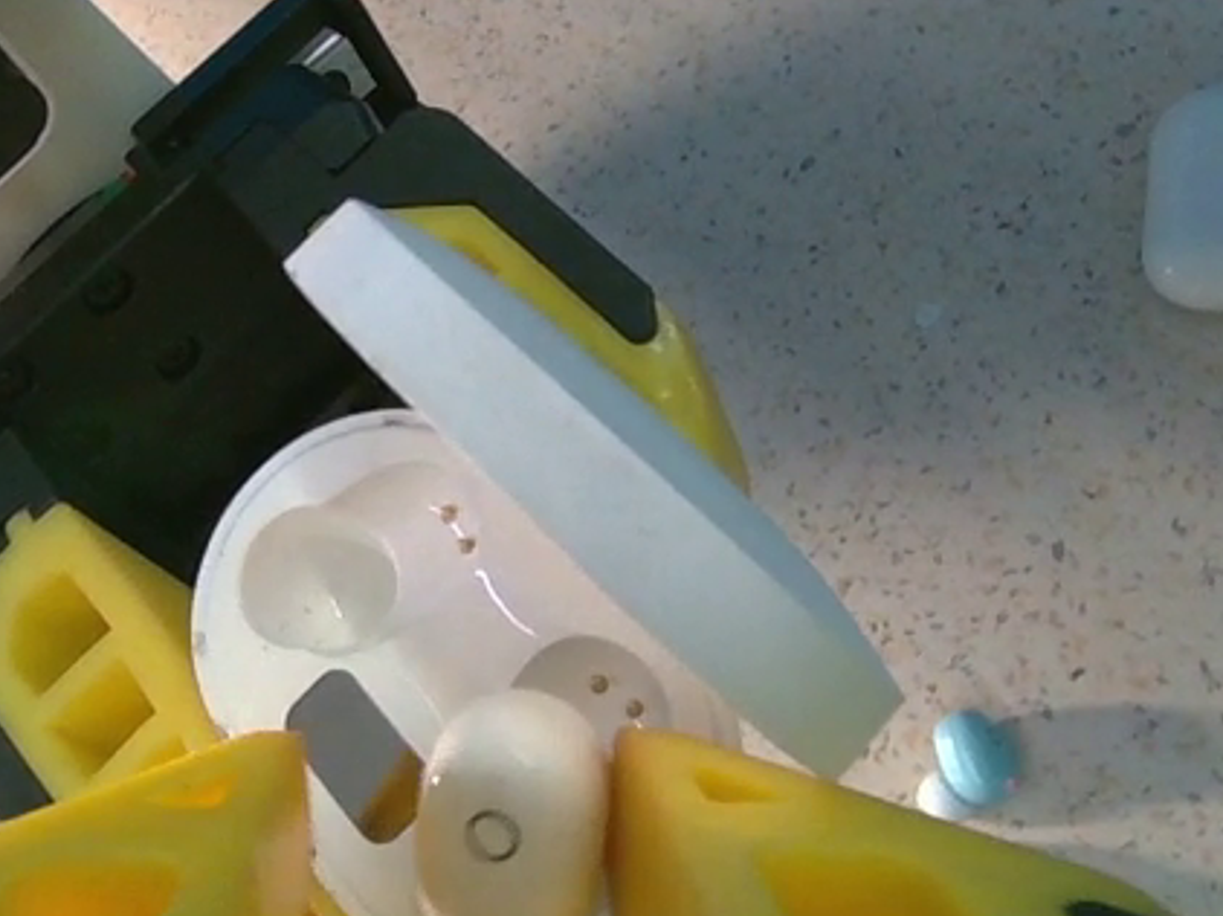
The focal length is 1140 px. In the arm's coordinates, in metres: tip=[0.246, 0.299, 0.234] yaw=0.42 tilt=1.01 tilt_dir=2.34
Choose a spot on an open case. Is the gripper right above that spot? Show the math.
Open case: pixel (357, 589)
Where the gripper would land: (461, 789)
Error right in the picture: about -0.013 m
Error up in the picture: about 0.020 m
Picture right, in the arm's axes = (cos(yaw), sin(yaw)) = (cos(0.42), sin(0.42)) = (0.913, 0.408)
Picture up, in the arm's axes = (-sin(yaw), cos(yaw)) = (-0.408, 0.913)
Move = error right * picture right + error up * picture up = -0.013 * (0.913, 0.408) + 0.020 * (-0.408, 0.913) = (-0.020, 0.013) m
Goal = tip + move = (0.246, 0.299) + (-0.020, 0.013) = (0.226, 0.312) m
Distance to move = sqrt((-0.020)^2 + 0.013^2) = 0.024 m
Lined up (within 0.02 m)? 0.024 >= 0.02, so no
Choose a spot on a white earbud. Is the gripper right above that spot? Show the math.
White earbud: pixel (505, 824)
Where the gripper would land: (461, 789)
Error right in the picture: about 0.005 m
Error up in the picture: about -0.002 m
Picture right, in the arm's axes = (cos(yaw), sin(yaw)) = (cos(0.42), sin(0.42)) = (0.913, 0.408)
Picture up, in the arm's axes = (-sin(yaw), cos(yaw)) = (-0.408, 0.913)
Move = error right * picture right + error up * picture up = 0.005 * (0.913, 0.408) + (-0.002) * (-0.408, 0.913) = (0.005, 0.000) m
Goal = tip + move = (0.246, 0.299) + (0.005, 0.000) = (0.251, 0.299) m
Distance to move = sqrt(0.005^2 + 0.000^2) = 0.005 m
Lined up (within 0.02 m)? 0.005 < 0.02, so yes
